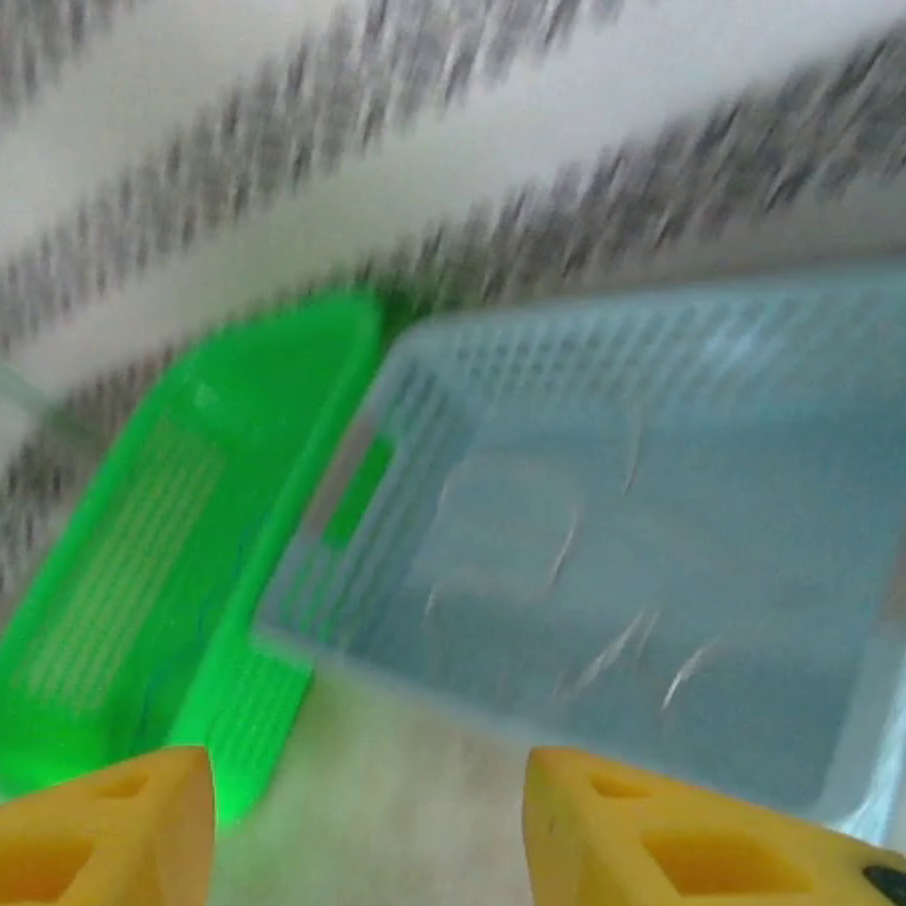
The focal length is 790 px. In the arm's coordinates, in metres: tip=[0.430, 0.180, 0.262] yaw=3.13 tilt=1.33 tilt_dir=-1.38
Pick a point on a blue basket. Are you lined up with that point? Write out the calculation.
Blue basket: at (686, 464)
Where the gripper would land if lowered straight down: below the image
Error right in the image ≈ 0.020 m
Error up in the image ≈ 0.253 m
Image right, in the arm's axes = (cos(yaw), sin(yaw)) = (cos(3.13), sin(3.13)) = (-1.000, 0.012)
Image up, in the arm's axes = (-sin(yaw), cos(yaw)) = (-0.012, -1.000)
Move = error right × image right + error up × image up = 0.020 × (-1.000, 0.012) + 0.253 × (-0.012, -1.000) = (-0.023, -0.253) m
Target = tip + move = (0.430, 0.180) + (-0.023, -0.253) = (0.407, -0.073) m
Distance to move = √((-0.023)² + (-0.253)²) = 0.254 m
Lined up (within 0.02 m)? 0.254 ≥ 0.02, so no
